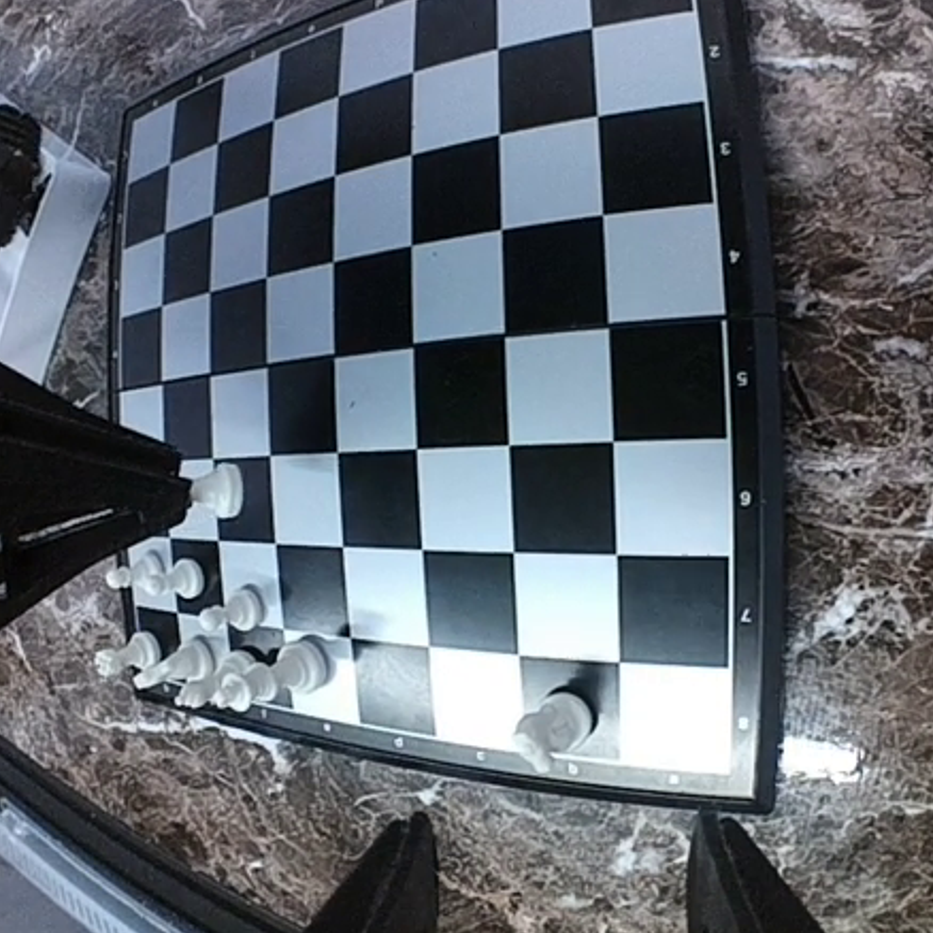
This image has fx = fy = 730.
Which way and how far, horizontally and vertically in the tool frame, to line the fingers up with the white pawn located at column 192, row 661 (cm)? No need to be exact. The in-plane displacement from the gripper axis to the white pawn located at column 192, row 661 amounts to 15 cm to the left and 9 cm down.
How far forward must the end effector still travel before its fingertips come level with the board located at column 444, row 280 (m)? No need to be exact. Around 0.16 m to go.
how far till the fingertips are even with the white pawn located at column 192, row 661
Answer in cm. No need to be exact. Roughly 14 cm ahead of the tips.
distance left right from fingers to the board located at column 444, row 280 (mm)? Roughly 36 mm to the left for the board located at column 444, row 280.
